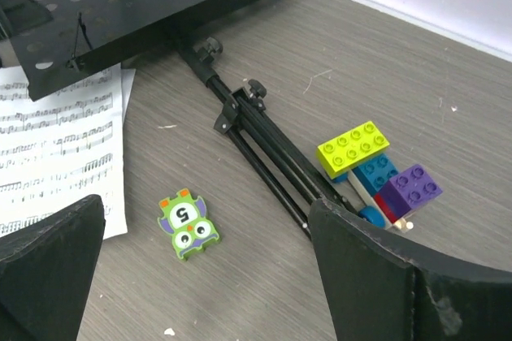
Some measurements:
Depth to the yellow-green toy block at (362, 143), please.
[A] 68.4cm
[B] 273.7cm
[C] 34.2cm
[D] 136.8cm
Answer: [C]
What's the biggest dimension of the yellow-green toy block at (362, 143)?
[A] 6.5cm
[B] 11.0cm
[C] 2.3cm
[D] 3.9cm
Answer: [A]
Teleop here, how wide is the yellow-green toy block at (362, 143) so I can set the jaws?
[A] 0.8cm
[B] 6.6cm
[C] 3.3cm
[D] 1.6cm
Answer: [C]
